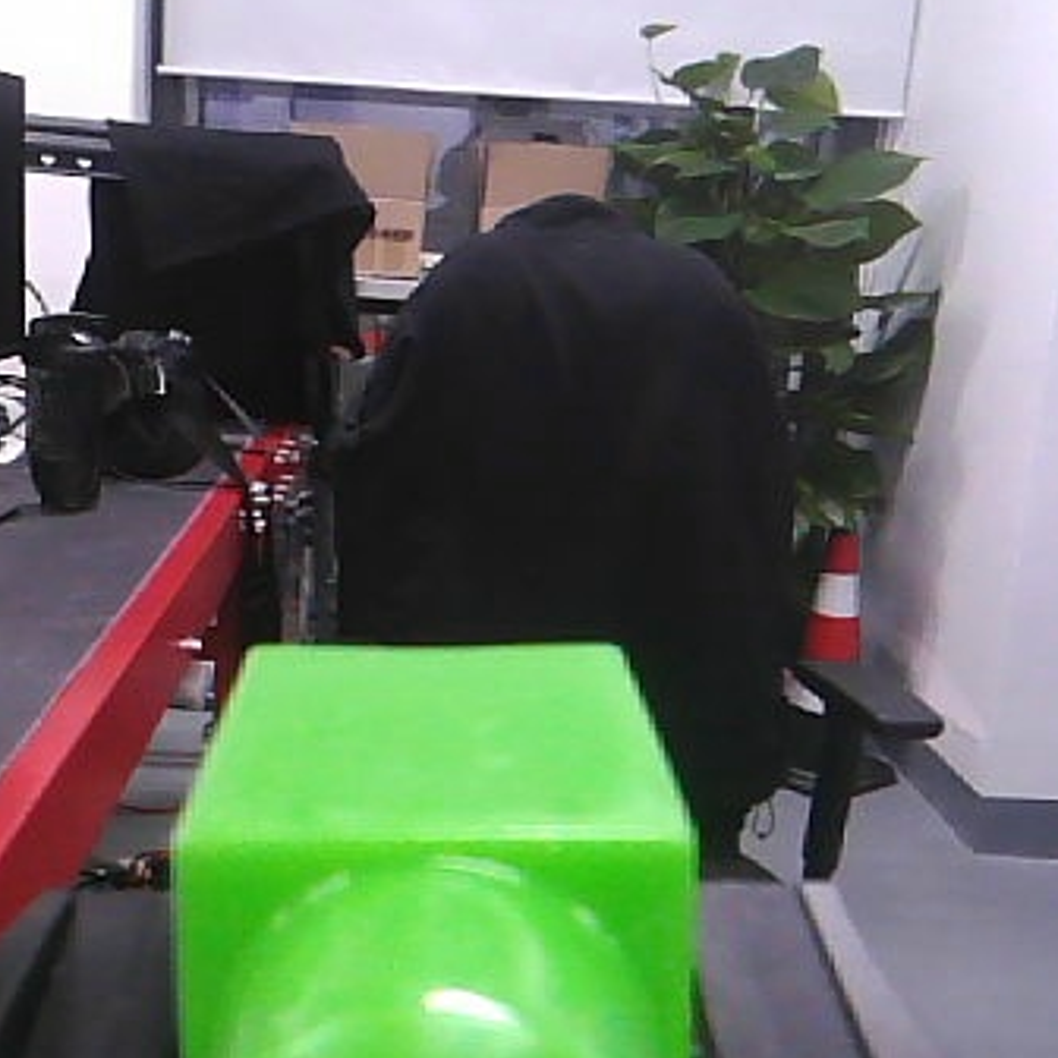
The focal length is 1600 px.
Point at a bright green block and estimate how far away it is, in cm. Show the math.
Location: (432, 867)
Edge pixels: (181, 1009), (688, 1009)
Span in the image = 688 - 181 = 507 px
Physical span: about 2.8 cm
Depth = focal length * physical span / span in the image = 1600 * 2.8 / 507 = 8.8 cm
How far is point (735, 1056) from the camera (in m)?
0.092
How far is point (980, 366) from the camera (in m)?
2.812
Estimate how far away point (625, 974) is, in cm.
8.8
